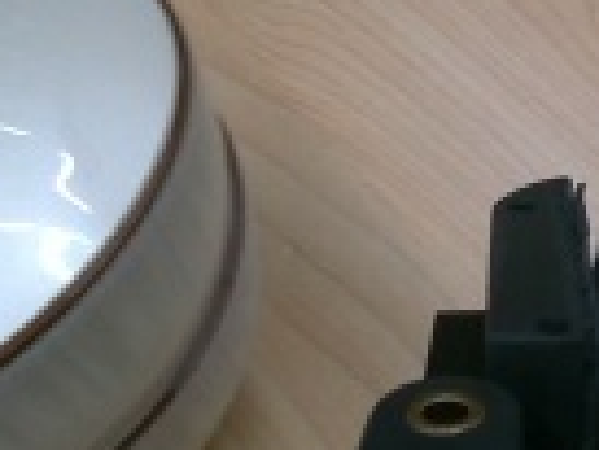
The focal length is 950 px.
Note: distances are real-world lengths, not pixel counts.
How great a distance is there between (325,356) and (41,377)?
0.331ft

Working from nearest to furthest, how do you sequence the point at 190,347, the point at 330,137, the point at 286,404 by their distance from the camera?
1. the point at 190,347
2. the point at 286,404
3. the point at 330,137

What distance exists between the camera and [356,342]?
0.773 ft

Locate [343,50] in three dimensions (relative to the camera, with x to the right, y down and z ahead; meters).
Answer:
(0.013, -0.051, 0.283)

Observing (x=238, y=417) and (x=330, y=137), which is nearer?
(x=238, y=417)

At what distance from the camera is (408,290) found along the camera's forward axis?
24.0 cm

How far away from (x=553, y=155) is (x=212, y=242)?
118 mm

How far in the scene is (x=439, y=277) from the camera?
0.789 feet

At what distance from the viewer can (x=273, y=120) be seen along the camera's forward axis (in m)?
0.274

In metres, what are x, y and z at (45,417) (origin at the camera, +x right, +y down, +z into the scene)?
(-0.034, 0.027, 0.149)

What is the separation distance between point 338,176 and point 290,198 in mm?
14

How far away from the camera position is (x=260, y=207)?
0.854 feet

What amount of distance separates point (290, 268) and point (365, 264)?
0.019 meters

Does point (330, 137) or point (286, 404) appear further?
point (330, 137)

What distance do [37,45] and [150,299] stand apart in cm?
6.2

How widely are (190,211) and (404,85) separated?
0.418 feet

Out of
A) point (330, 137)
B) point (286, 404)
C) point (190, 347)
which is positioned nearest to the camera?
point (190, 347)

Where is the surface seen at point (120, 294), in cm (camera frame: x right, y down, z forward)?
(-2.5, 1.0, 14.9)

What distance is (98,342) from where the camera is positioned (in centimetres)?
14.9

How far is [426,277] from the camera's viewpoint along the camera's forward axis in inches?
9.50

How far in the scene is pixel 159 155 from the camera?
155mm

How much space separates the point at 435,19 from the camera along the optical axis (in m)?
0.284
